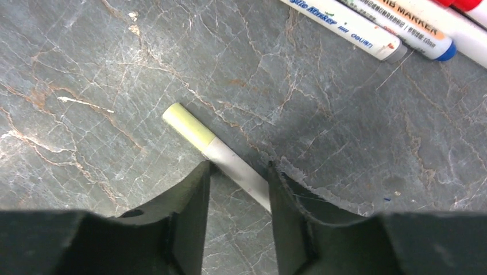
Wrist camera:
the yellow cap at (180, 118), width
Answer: 0.012 m.
